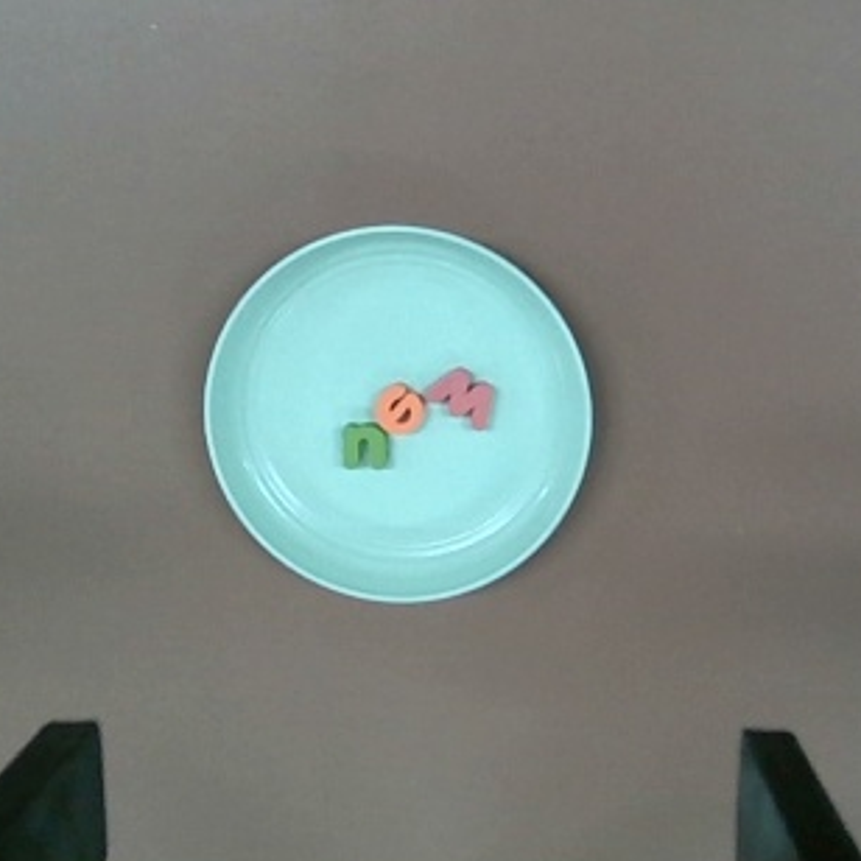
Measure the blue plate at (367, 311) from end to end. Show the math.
Physical size ≈ 19.9 cm
Edge pixels: (205, 415), (591, 415)
Size in pixels = 591 − 205 = 386 px
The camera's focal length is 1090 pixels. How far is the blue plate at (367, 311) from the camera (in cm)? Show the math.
Depth = focal length × physical size / size in pixels = 1090 × 19.9 / 386 = 56.2 cm
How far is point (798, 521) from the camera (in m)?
0.58
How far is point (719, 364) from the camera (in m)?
0.57
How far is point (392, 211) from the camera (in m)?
0.56
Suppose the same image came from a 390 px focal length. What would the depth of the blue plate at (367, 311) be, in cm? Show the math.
Depth = focal length × physical size / size in pixels = 390 × 19.9 / 386 = 20.1 cm
